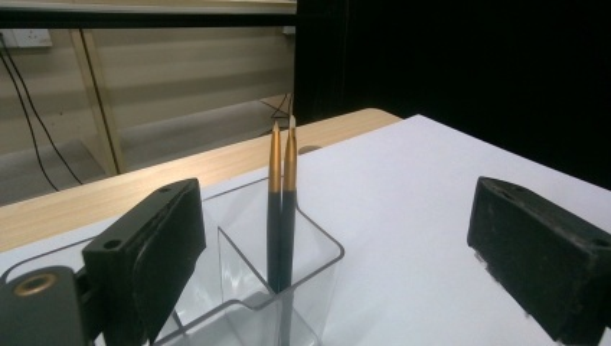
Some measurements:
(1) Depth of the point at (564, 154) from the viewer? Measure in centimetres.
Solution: 97.4
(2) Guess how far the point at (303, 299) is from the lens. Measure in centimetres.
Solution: 15.1
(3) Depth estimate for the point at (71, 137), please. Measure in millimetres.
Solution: 1192
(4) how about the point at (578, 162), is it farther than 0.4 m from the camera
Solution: yes
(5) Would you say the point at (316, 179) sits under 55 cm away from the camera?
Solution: yes
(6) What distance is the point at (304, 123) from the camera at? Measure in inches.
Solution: 61.2
